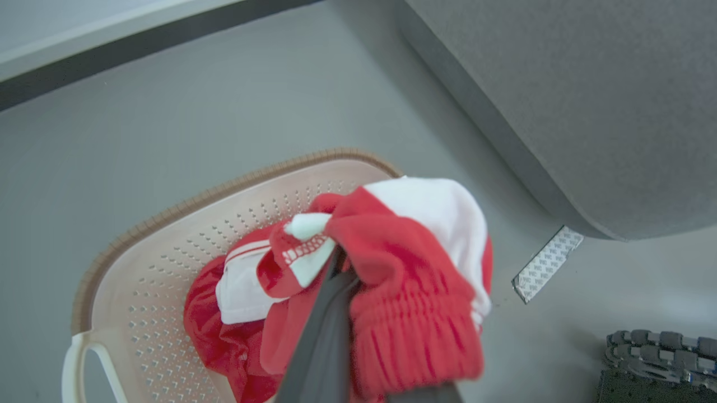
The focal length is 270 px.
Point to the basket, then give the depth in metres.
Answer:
(162, 240), 0.233 metres

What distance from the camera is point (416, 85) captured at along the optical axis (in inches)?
19.30

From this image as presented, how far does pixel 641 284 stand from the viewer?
0.456m

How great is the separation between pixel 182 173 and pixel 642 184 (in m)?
0.560

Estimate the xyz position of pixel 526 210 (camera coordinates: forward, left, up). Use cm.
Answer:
(45.4, -28.3, 0.6)

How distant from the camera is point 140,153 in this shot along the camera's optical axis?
1.232ft

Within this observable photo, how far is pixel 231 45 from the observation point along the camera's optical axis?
0.454 metres

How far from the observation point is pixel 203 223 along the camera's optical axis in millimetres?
250

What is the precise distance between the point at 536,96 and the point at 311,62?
35.4cm

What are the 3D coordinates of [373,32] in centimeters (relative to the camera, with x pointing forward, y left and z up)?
(51.5, -3.0, 34.8)

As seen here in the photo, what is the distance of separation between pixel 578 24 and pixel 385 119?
26.9 centimetres

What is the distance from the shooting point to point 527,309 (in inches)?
16.04

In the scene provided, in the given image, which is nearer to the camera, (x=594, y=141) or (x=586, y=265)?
(x=594, y=141)

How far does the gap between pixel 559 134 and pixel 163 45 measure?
587 millimetres

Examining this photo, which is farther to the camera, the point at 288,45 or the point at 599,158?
the point at 288,45

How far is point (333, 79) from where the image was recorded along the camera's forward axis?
469 millimetres

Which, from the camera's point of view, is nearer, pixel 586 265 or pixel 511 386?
pixel 511 386

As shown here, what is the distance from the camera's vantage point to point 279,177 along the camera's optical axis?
261 millimetres

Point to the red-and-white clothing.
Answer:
(409, 263)
